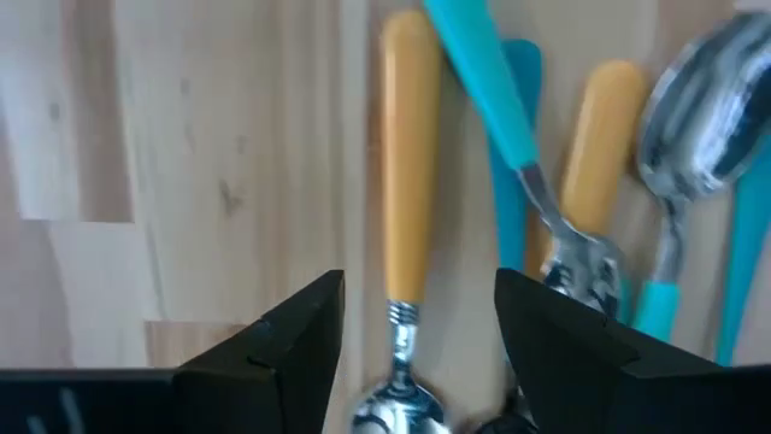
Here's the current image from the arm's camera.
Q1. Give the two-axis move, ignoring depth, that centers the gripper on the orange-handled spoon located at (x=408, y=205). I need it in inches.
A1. Left by 0.1 inches, up by 0.5 inches.

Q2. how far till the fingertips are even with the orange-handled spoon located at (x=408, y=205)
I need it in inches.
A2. 1.5 inches.

